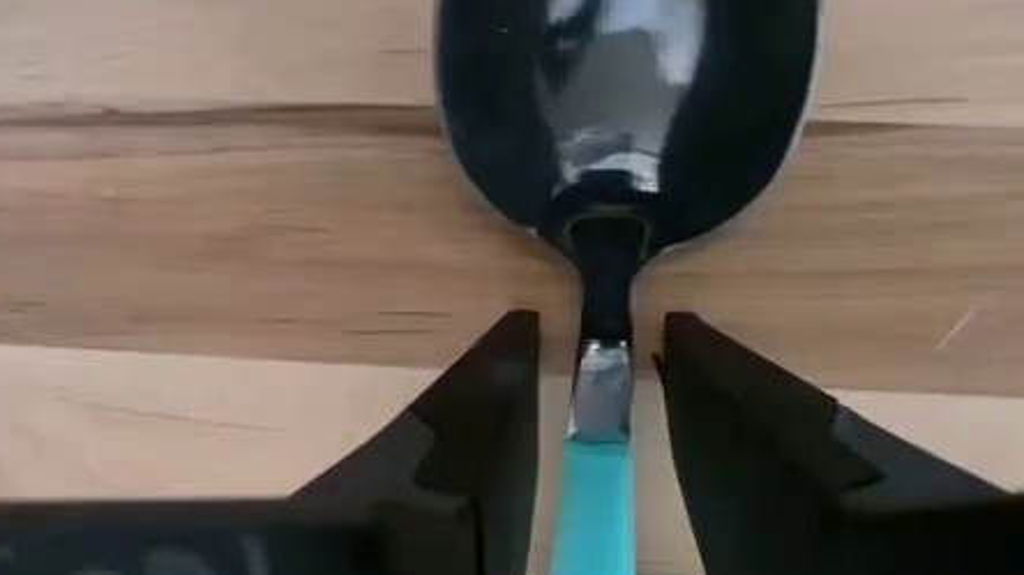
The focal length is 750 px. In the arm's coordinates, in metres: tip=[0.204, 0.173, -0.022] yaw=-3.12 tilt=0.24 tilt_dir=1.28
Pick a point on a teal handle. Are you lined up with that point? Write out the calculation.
Teal handle: pixel (596, 559)
Where the gripper would land: (612, 336)
Gap right in the image: about -0.002 m
Gap up in the image: about -0.009 m
Image right, in the arm's axes = (cos(yaw), sin(yaw)) = (cos(-3.12), sin(-3.12)) = (-1.000, -0.022)
Image up, in the arm's axes = (-sin(yaw), cos(yaw)) = (0.022, -1.000)
Move = gap right * image right + gap up * image up = -0.002 * (-1.000, -0.022) + (-0.009) * (0.022, -1.000) = (0.002, 0.009) m
New position = tip + move = (0.204, 0.173) + (0.002, 0.009) = (0.206, 0.182) m
Distance to move = sqrt(0.002^2 + 0.009^2) = 0.009 m
Lined up (within 0.02 m)? 0.009 < 0.02, so yes
